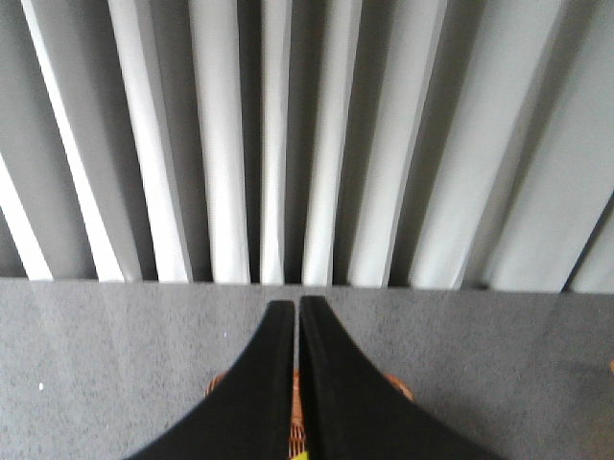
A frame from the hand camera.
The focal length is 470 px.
Prompt: The surface at column 310, row 342 vs the surface at column 533, row 327: is the first one nearer the camera? Write 1 for yes and 0 for no.
Response: 1

Prompt: If I'm looking through this camera, how far away is the surface at column 207, row 197?
Response: Approx. 28 inches.

Prompt: What's the straight distance from the surface at column 189, row 407 over to the surface at column 207, row 197?
Response: Approx. 11 inches.

Prompt: Camera-to-surface at column 263, row 150 range?
Response: Approx. 26 inches.

Prompt: Tell me how far into the scene the surface at column 70, row 390 sits, measured from the camera.
Response: Approx. 24 inches.

Prompt: Tell me the distance between the camera and the surface at column 65, row 329.
Response: Approx. 27 inches.

